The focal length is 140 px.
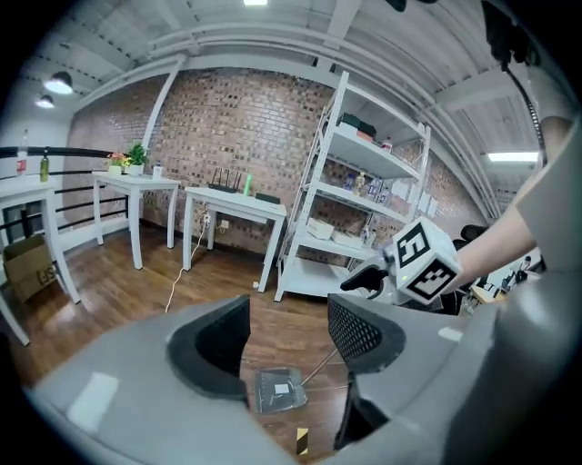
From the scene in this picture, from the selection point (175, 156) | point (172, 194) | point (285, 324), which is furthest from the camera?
point (175, 156)

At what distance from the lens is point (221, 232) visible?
1584 mm

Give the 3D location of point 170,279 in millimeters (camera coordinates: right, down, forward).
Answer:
(-1016, 415, 896)

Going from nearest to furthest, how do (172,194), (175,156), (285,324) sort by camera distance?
1. (285,324)
2. (172,194)
3. (175,156)

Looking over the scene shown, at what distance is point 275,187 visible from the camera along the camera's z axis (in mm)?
1504

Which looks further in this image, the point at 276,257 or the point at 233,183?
the point at 276,257

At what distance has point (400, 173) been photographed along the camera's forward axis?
1049mm

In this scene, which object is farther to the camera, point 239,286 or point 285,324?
point 239,286

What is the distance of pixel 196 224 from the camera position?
153.3 centimetres

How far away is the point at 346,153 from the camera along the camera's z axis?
116.4cm

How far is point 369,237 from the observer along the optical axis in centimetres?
130.3

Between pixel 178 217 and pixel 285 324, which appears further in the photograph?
pixel 178 217

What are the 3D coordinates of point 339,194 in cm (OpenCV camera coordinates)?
(34.2, -25.2, 93.1)

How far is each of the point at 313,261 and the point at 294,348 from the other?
111.7cm

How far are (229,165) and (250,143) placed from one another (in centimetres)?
33.9

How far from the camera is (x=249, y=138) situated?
1.333m

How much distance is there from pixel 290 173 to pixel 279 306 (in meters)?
1.350

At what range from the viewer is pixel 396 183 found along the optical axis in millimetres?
1582

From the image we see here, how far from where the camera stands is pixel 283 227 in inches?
64.00

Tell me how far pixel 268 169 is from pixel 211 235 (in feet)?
3.403

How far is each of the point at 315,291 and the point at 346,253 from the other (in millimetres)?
431

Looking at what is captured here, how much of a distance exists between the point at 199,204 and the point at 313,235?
4.563 ft

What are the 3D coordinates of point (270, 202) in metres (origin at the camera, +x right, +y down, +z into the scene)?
(-0.212, -0.275, 1.362)
